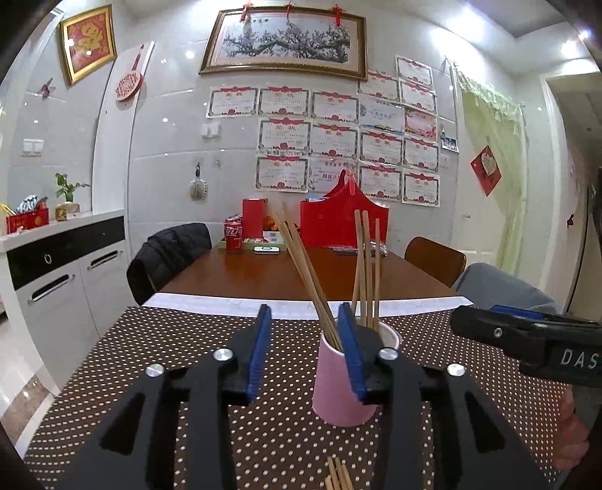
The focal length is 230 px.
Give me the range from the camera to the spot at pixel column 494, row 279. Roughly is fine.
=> 535 millimetres.
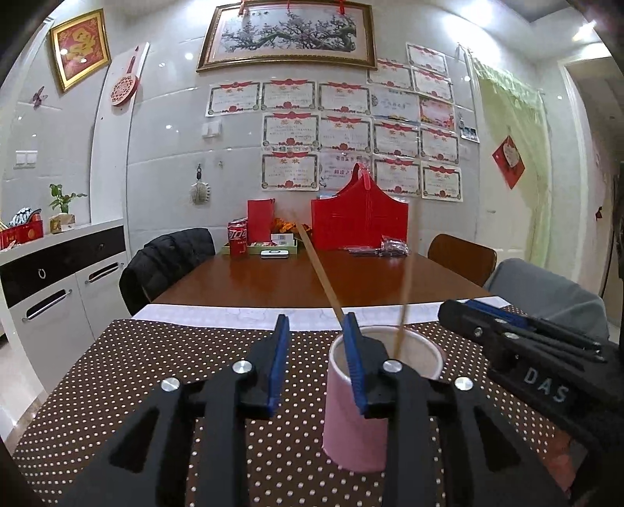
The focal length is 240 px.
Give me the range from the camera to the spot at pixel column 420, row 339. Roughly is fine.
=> 163 millimetres.
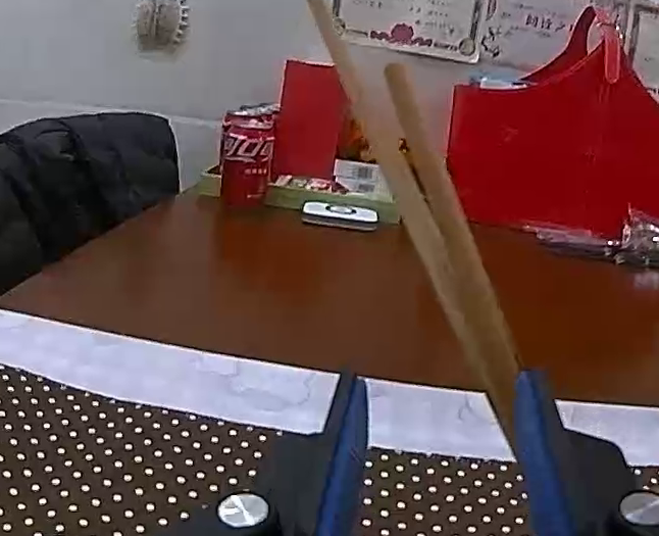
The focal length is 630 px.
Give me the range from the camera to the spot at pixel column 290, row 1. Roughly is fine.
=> 1050 millimetres.
